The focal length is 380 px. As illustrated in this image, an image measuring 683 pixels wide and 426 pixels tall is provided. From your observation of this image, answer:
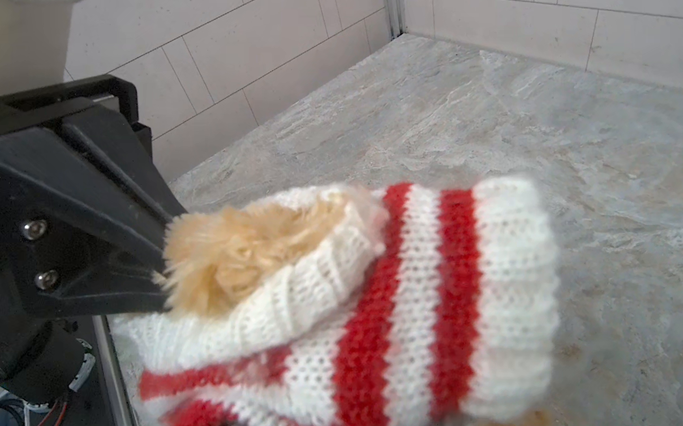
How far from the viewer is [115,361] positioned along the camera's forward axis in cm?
42.3

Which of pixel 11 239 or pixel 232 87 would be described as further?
pixel 232 87

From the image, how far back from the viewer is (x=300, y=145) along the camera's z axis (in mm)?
612

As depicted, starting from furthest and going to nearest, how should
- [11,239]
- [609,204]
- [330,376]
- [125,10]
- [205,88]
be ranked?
[205,88]
[125,10]
[609,204]
[11,239]
[330,376]

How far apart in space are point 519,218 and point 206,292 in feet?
0.224

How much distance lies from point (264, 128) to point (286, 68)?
0.152 metres

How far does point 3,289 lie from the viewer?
0.447 ft

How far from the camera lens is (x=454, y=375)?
7.1 centimetres

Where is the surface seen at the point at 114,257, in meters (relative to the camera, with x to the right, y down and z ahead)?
(-0.088, 0.016, 0.147)

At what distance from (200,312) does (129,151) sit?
0.254ft

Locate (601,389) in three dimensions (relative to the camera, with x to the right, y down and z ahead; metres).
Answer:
(0.196, 0.123, 0.299)

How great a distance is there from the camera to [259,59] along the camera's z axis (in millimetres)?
709

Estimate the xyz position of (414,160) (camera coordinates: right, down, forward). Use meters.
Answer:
(0.099, -0.067, 0.523)

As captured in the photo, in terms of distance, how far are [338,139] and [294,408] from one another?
546 mm

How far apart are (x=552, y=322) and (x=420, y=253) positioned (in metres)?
0.026

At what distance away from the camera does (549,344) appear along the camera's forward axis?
0.235ft

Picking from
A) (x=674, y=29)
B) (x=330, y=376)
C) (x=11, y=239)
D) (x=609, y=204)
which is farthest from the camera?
(x=674, y=29)

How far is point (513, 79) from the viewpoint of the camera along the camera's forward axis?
597mm

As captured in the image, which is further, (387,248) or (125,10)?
(125,10)

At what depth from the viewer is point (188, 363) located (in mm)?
86

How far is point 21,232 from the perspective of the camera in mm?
120

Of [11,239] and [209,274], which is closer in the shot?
[209,274]

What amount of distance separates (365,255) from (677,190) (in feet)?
1.530
